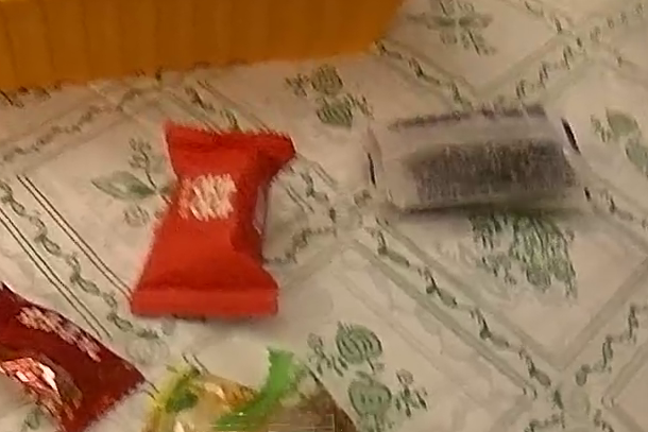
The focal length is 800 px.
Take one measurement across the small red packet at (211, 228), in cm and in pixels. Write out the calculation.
Real size ~ 6.2 cm
Edges: (202, 317), (223, 131)
Size in the image = sqrt((223 - 202)**2 + (317 - 131)**2) = 187 px
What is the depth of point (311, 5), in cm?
30.0
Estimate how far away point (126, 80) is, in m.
0.319
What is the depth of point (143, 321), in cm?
24.8
